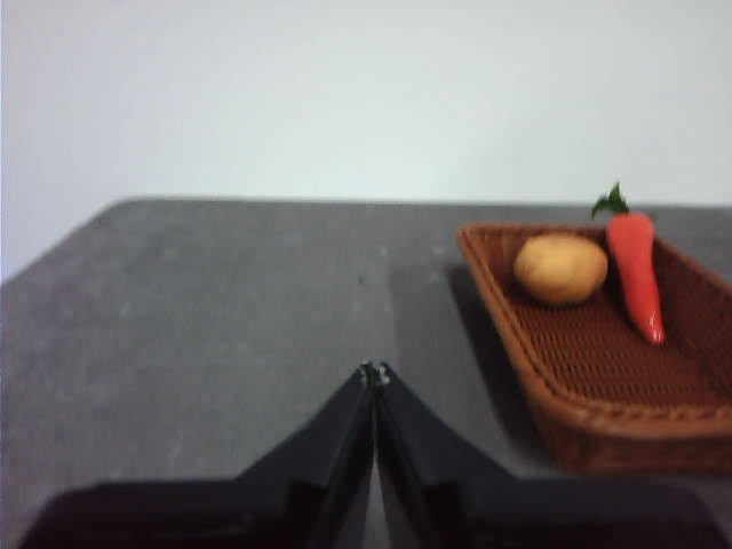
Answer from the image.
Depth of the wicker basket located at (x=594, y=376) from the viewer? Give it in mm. 367 mm
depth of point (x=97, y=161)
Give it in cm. 73.6 cm
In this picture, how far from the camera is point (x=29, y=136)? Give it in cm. 71.5 cm
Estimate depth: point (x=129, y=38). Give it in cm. 67.4 cm
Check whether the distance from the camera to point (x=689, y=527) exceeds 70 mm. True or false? false
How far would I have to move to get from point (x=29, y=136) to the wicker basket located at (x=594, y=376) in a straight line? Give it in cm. 76.5 cm
